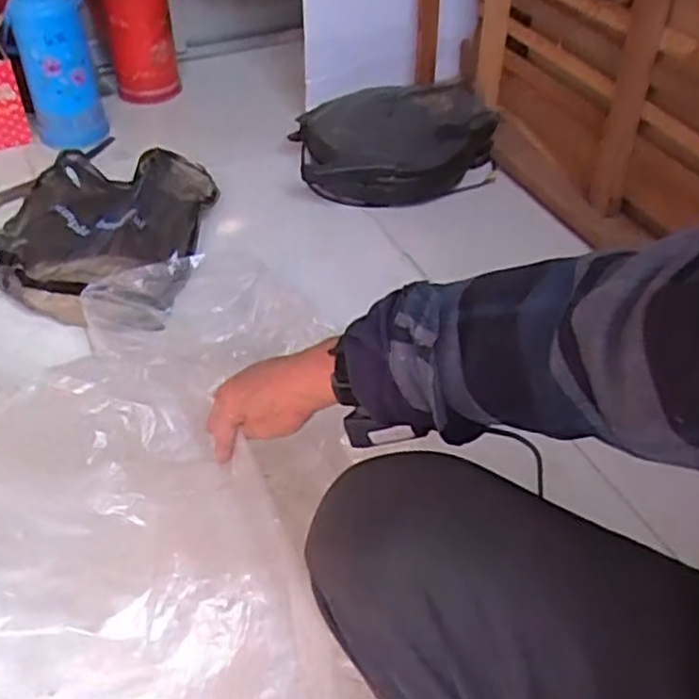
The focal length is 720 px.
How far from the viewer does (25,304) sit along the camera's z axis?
1133mm

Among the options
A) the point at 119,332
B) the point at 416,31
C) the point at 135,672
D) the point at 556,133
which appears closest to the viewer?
the point at 135,672

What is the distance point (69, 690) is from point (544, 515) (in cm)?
40.2

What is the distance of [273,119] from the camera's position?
5.108ft

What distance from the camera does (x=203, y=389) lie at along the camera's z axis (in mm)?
747

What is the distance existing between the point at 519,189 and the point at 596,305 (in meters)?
1.278

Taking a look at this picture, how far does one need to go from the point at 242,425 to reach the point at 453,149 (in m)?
0.975

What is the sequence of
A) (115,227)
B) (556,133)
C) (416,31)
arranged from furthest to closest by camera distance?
(416,31)
(556,133)
(115,227)

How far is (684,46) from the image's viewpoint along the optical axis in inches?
42.70

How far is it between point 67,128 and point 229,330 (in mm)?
676

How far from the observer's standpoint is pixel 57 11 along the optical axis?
4.255ft

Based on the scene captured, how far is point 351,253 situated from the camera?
148.7cm

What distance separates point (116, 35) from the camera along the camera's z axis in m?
1.489

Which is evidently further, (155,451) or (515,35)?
(515,35)

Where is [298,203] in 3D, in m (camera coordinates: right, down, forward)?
(-0.105, -0.295, 1.448)

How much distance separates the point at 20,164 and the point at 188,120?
14.57 inches

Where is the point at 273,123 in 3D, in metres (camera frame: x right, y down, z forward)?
(-0.167, -0.495, 1.563)

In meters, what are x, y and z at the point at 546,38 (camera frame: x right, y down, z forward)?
(0.319, -0.505, 1.175)

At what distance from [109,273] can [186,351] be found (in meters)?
0.192

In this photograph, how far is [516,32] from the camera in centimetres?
124.7

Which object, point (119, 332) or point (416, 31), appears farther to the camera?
point (416, 31)

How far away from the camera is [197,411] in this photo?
724mm

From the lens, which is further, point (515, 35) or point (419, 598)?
point (515, 35)
